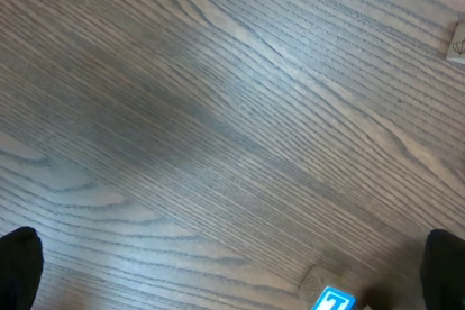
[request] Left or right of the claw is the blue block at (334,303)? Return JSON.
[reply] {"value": "right"}
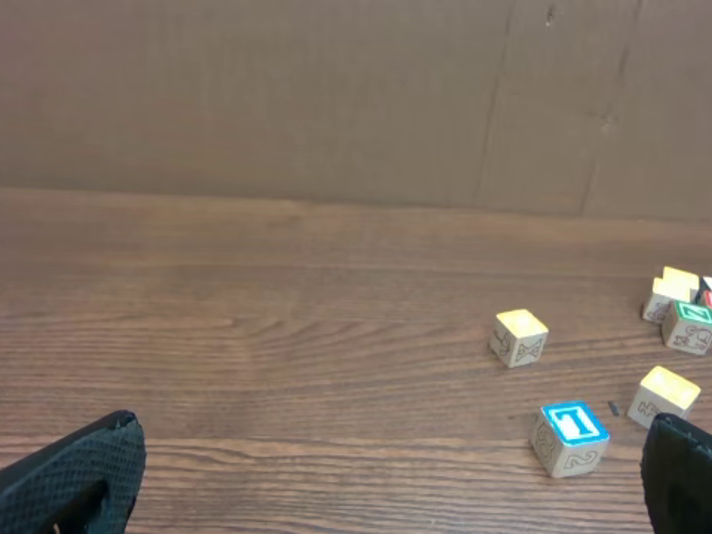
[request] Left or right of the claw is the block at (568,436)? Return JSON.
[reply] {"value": "right"}
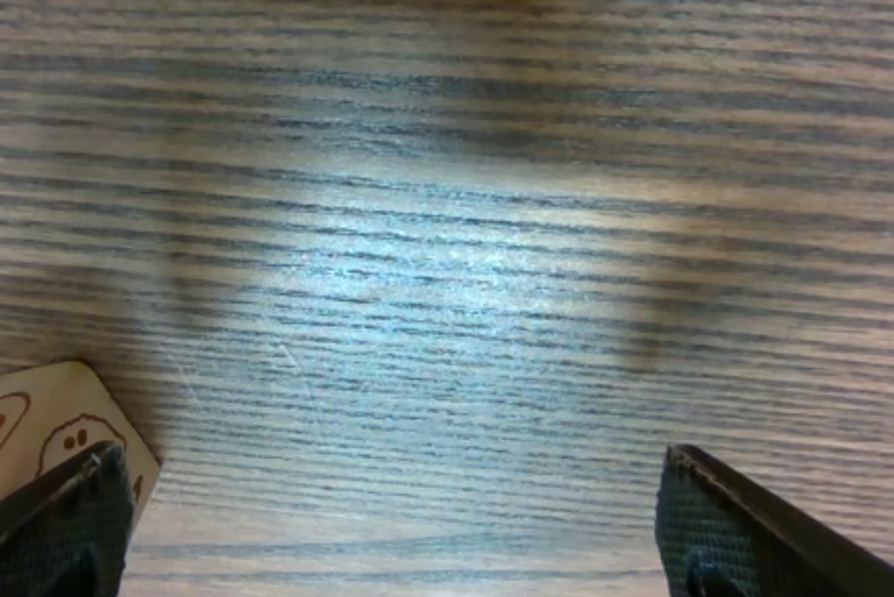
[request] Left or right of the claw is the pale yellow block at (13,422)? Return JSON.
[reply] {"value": "left"}
